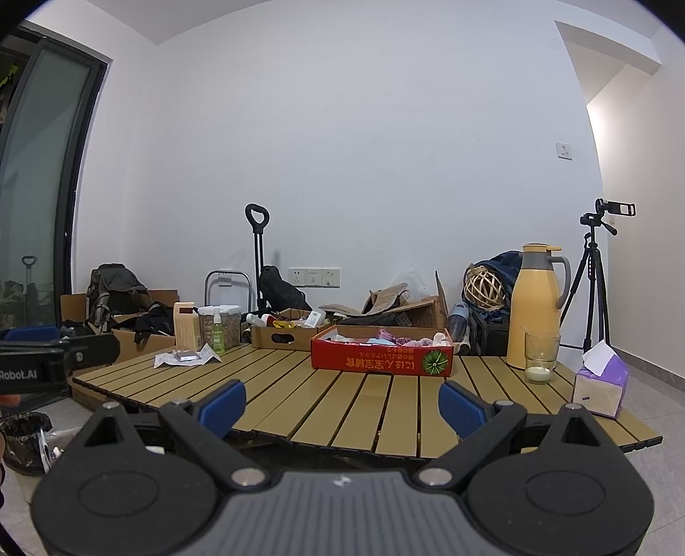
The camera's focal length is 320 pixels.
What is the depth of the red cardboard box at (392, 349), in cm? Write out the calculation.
Actual size ~ 32.1 cm
Opposite edges: (311, 345), (452, 353)
Size in the image = sqrt((452 - 311)**2 + (353 - 345)**2) = 141 px
Depth = focal length * actual size / size in the image = 320 * 32.1 / 141 = 72.9 cm
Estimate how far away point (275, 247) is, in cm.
155.4
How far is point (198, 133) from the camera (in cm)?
158.5
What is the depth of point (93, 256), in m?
1.569
